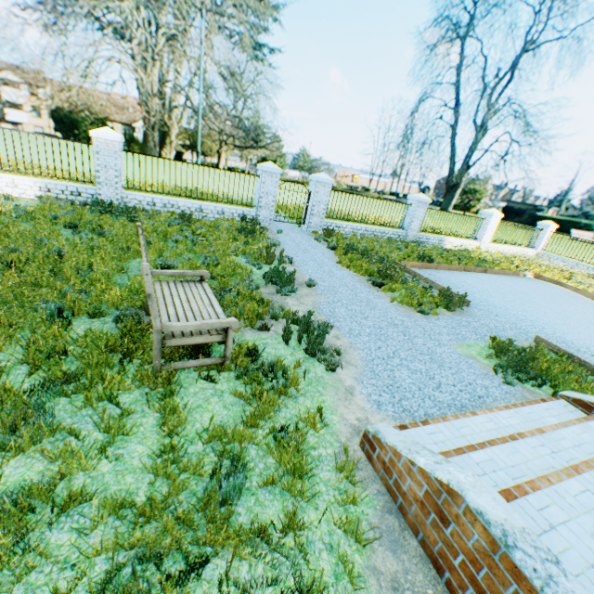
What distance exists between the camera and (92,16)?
1706 inches

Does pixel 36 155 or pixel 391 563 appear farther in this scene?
pixel 36 155

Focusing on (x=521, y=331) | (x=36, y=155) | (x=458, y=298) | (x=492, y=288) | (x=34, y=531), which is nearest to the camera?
(x=34, y=531)

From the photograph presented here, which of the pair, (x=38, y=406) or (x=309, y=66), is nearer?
(x=38, y=406)

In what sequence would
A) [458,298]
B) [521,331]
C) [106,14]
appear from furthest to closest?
[106,14] → [458,298] → [521,331]

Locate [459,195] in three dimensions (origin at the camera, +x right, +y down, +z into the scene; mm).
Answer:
(35683, -22264, 65062)

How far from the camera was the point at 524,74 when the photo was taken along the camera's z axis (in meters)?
52.7

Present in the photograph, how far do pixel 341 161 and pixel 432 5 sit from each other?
1104 inches

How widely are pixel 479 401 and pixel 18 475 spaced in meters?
5.13

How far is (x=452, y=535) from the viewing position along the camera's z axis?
209 centimetres

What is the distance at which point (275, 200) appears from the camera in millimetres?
12344

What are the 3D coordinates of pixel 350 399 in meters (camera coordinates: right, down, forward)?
(0.68, 1.30, 3.77)

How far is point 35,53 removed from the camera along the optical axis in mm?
42250

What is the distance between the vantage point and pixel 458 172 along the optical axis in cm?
6350

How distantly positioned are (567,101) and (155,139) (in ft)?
244

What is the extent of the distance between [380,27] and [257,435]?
7169 cm

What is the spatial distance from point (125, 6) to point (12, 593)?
66596mm

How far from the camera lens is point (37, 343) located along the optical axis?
327 centimetres

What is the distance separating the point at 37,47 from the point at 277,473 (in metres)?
65.3

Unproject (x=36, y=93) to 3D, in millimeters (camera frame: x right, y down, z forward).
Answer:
(-38788, -30353, 44250)

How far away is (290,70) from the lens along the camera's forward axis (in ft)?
183

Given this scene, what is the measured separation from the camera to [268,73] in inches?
2192

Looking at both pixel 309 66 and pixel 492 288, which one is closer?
pixel 492 288
